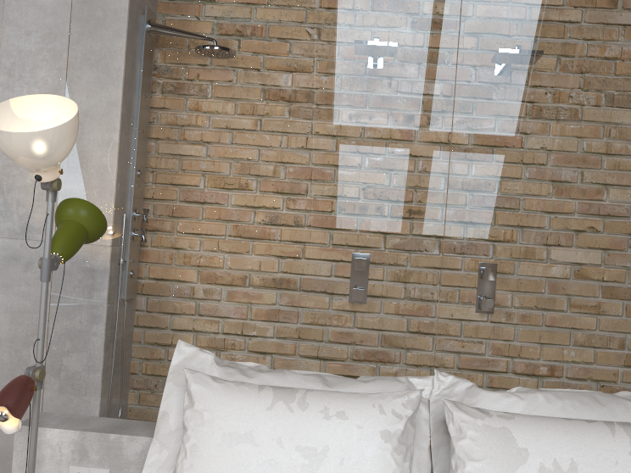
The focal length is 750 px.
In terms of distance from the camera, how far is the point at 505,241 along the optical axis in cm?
265

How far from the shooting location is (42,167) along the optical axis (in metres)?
2.24

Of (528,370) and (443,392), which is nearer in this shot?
(443,392)

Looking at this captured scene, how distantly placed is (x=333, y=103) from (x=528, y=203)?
2.54 ft

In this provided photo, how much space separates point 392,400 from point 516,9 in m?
1.44

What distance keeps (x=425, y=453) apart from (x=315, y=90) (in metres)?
1.30

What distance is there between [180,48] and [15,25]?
1.15 meters

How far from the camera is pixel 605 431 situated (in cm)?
213

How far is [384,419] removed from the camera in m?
2.14

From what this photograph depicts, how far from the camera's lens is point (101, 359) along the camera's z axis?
108 inches

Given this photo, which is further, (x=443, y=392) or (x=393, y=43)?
(x=393, y=43)

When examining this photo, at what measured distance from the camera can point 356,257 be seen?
268 cm

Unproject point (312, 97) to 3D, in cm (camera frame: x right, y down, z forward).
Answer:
(-1, -50, 270)

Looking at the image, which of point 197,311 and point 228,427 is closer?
point 228,427

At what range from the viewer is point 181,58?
8.97 ft

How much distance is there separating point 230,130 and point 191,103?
0.17 metres

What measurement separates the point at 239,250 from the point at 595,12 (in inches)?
59.4

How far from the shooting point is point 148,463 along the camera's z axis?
2287 millimetres

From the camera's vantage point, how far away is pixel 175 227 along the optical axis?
273 centimetres

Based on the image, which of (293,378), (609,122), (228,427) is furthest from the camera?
(609,122)

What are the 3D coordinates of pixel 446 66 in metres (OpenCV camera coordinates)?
(0.46, -0.60, 2.67)

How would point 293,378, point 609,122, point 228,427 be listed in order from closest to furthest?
point 228,427 → point 293,378 → point 609,122

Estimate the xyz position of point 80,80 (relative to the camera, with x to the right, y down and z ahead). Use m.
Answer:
(-0.86, -0.57, 2.76)
